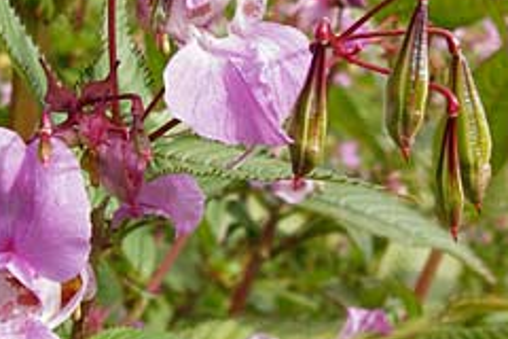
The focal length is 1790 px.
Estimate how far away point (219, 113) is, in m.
0.219
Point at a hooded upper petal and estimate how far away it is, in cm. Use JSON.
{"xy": [5, 204], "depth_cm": 22.6}
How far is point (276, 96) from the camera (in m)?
0.222
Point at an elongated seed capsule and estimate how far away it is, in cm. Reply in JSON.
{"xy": [470, 132], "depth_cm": 23.4}
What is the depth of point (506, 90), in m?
0.304
